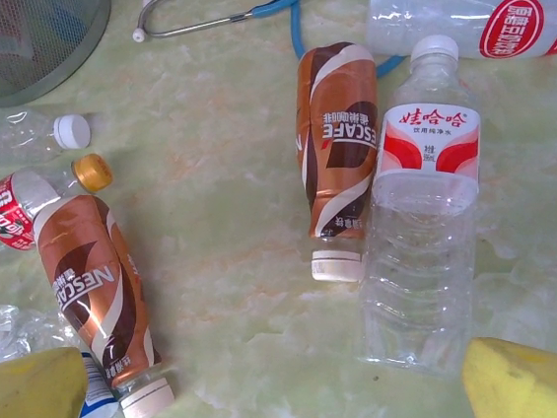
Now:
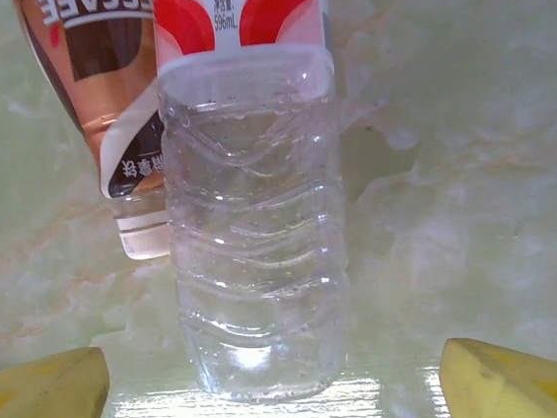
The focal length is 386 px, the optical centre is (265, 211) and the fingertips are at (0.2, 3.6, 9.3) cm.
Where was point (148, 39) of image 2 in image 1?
[369, 158]
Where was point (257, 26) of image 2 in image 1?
[446, 163]
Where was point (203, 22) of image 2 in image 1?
[417, 155]
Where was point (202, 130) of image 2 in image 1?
[399, 206]
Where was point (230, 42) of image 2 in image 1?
[430, 167]
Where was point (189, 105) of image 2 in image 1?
[395, 193]
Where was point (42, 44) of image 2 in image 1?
[315, 146]
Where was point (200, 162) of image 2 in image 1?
[393, 221]
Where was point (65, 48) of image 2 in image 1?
[328, 151]
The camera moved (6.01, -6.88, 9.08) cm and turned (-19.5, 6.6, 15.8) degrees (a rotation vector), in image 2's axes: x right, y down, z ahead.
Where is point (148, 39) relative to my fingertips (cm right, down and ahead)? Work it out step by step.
In image 1: (369, 158)
Lens distortion: small
Without the rotation = (369, 158) rotated by (19.5, -6.6, -15.8) degrees = (293, -8)
Disparity in x = 293 − 148 = 145 px
Pixels from centre = 293 − 265 = 28 px
Depth = (focal length × move right − pixels from centre × move ahead) ÷ disparity = (386 × 6.01 − 28 × 9.08) ÷ 145 = (2319.86 − 254.24) ÷ 145 = 2065.62 ÷ 145 = 14.2 cm
Right of the camera = (x − centre x) × depth ÷ focal length = (148 − 265) × 14.2 ÷ 386 = -4.3 cm
Down from the camera = (y − centre y) × depth ÷ focal length = (39 − 211) × 14.2 ÷ 386 = -6.3 cm
From the fingertips = (right, down, depth) − fingertips = (-4.3, -6.3, 14.2) − (0.2, 3.6, 9.3) = (-4.5, -9.9, 4.9) cm
Would the fingertips close on that exact spot? no
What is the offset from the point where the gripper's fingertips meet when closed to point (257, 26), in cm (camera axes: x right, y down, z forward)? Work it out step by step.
In image 1: (446, 163)
Lens distortion: small
Without the rotation = (446, 163) rotated by (19.5, -6.6, -15.8) degrees = (374, -23)
Disparity in x = 374 − 257 = 117 px
Pixels from centre = 374 − 265 = 109 px
Depth = (focal length × move right − pixels from centre × move ahead) ÷ disparity = (386 × 6.01 − 109 × 9.08) ÷ 117 = (2319.86 − 989.72) ÷ 117 = 1330.14 ÷ 117 = 11.4 cm
Right of the camera = (x − centre x) × depth ÷ focal length = (257 − 265) × 11.4 ÷ 386 = -0.2 cm
Down from the camera = (y − centre y) × depth ÷ focal length = (26 − 211) × 11.4 ÷ 386 = -5.5 cm
From the fingertips = (right, down, depth) − fingertips = (-0.2, -5.5, 11.4) − (0.2, 3.6, 9.3) = (-0.4, -9.1, 2.1) cm
Would the fingertips close on that exact spot? no
